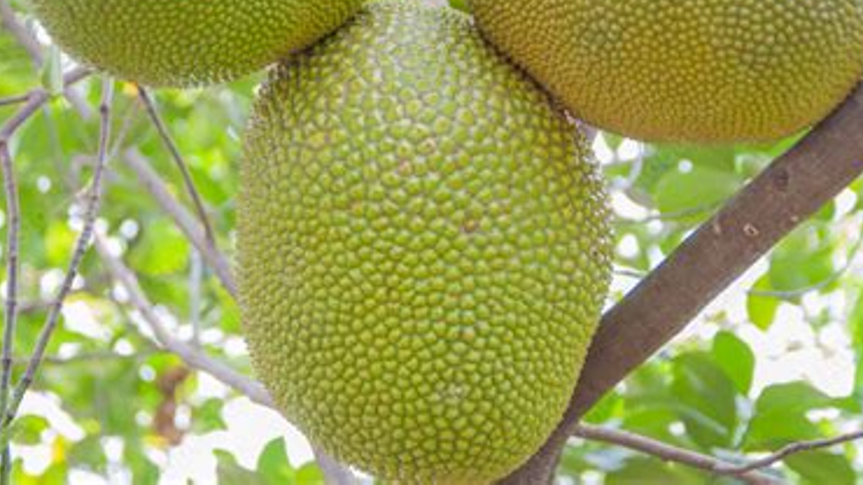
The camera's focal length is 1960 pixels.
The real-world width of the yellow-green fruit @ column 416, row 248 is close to twenty-five centimetres.
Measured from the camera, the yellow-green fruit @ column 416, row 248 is one hundred thirty centimetres away.
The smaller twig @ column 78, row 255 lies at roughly one hundred fifty-three centimetres from the camera.
